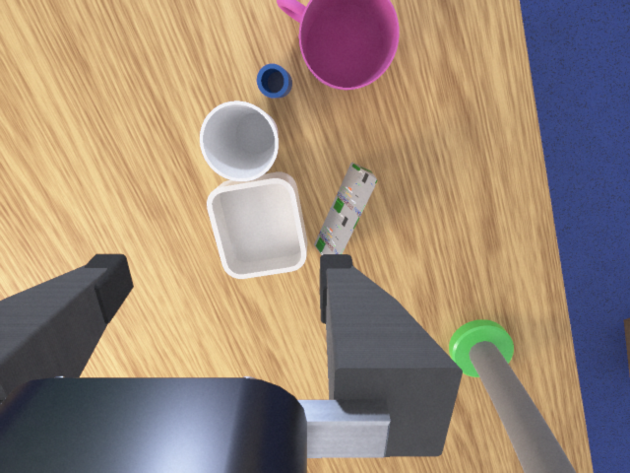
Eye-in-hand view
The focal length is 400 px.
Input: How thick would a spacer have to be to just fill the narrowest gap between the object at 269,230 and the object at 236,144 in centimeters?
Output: 2
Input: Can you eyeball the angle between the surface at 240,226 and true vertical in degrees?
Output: 90
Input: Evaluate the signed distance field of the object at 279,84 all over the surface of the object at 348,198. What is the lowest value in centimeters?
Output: 12
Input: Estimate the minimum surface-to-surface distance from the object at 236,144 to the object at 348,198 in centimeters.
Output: 10
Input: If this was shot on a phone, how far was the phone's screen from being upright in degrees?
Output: 71
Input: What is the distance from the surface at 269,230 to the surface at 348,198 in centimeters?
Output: 12
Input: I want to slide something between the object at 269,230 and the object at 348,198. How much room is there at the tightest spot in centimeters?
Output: 1
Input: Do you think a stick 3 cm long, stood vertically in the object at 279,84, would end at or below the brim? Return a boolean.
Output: true
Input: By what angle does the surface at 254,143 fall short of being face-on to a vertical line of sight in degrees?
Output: 0
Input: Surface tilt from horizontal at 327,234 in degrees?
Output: 67
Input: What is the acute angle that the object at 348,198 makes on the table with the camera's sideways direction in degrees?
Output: 67
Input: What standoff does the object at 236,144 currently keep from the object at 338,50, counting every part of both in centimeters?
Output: 6
